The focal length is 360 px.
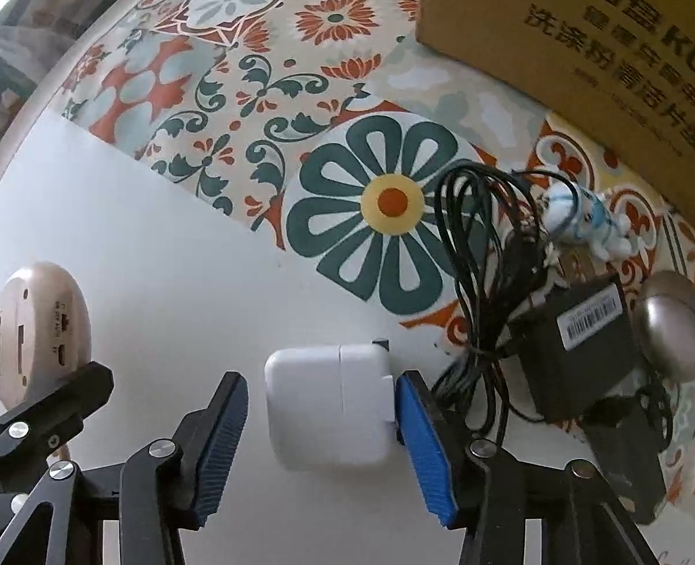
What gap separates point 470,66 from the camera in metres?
0.165

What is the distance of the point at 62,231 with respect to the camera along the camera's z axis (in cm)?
16.2

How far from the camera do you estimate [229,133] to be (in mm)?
165

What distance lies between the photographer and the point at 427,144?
157 mm

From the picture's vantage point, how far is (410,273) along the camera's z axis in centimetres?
14.7

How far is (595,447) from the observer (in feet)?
0.399

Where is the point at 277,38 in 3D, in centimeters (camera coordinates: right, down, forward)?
(-3.9, -14.8, 17.6)

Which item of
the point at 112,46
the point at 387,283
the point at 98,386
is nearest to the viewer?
the point at 98,386

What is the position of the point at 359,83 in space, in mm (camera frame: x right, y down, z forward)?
(8, -104, 166)

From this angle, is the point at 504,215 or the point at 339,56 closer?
the point at 504,215

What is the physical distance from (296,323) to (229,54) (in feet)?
0.548

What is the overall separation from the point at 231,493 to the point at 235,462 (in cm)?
1.6

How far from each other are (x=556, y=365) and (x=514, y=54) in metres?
0.142

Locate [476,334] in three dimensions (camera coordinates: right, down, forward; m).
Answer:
(0.046, 0.018, 0.120)

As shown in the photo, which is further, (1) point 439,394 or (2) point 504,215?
(2) point 504,215

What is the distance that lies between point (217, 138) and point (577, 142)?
193 millimetres

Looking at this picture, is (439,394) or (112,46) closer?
(439,394)

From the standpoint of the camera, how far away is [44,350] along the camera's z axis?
88 mm

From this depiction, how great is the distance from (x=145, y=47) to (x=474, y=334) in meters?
0.275

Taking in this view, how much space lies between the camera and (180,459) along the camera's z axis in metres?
0.070

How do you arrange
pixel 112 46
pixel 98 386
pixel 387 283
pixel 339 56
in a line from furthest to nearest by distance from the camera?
pixel 112 46 → pixel 339 56 → pixel 387 283 → pixel 98 386

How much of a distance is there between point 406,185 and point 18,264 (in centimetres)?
24.6

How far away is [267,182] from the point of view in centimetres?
15.8
